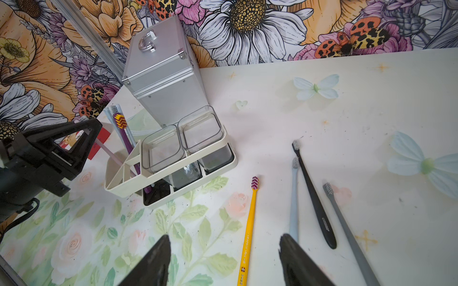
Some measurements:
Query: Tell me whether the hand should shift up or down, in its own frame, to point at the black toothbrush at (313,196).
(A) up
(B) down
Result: B
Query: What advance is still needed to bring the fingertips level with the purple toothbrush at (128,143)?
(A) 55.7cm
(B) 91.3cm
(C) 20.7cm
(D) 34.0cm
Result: C
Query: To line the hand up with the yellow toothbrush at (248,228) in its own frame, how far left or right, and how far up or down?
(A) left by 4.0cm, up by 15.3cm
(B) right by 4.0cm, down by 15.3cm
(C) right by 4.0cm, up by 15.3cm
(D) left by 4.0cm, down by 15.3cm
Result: B
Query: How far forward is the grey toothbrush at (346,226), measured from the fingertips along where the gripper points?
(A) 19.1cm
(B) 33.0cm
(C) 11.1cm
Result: C
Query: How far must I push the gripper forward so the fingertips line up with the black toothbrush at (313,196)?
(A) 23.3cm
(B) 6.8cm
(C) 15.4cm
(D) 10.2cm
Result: C
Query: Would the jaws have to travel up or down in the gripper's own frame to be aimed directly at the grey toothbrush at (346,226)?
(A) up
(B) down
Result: B
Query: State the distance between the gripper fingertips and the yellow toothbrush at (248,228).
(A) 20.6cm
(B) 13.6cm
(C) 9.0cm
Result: A
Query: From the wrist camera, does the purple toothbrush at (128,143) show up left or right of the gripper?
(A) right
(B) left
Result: B
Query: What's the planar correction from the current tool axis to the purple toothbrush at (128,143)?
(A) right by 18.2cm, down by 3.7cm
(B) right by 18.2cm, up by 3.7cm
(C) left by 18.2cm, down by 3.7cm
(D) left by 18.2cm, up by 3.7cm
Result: C
